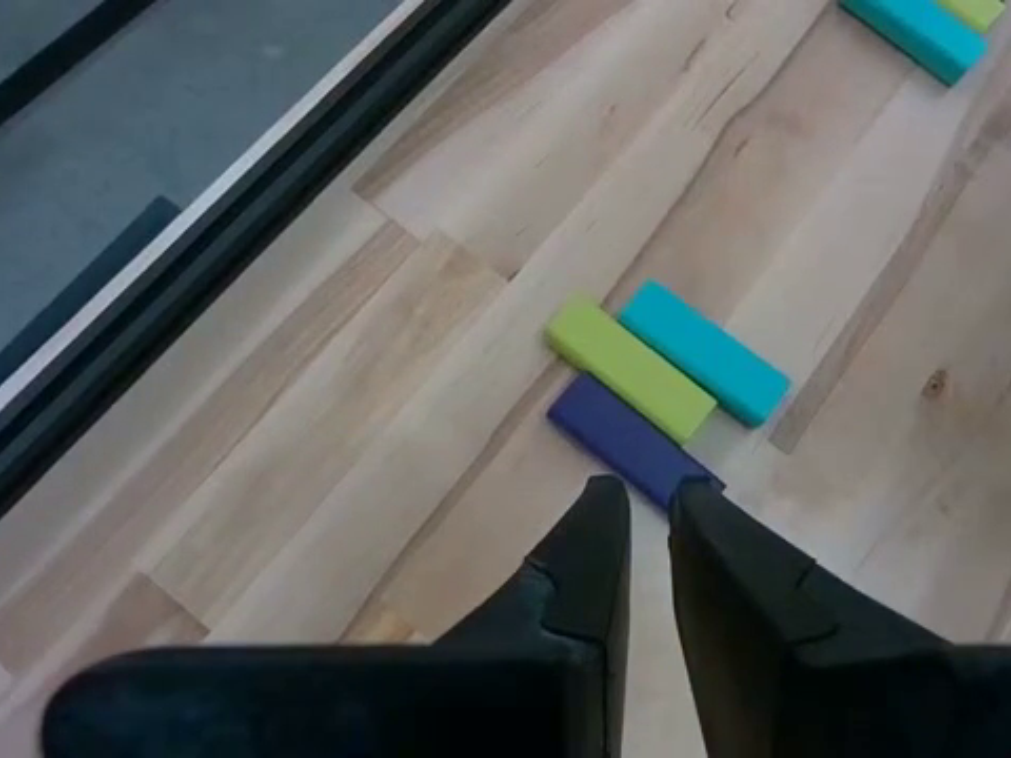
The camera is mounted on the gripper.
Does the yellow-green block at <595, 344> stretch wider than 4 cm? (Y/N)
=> N
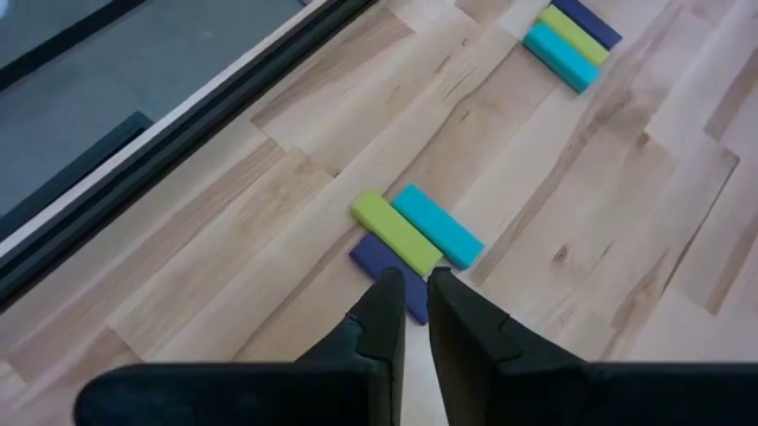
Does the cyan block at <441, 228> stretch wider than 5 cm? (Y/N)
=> N
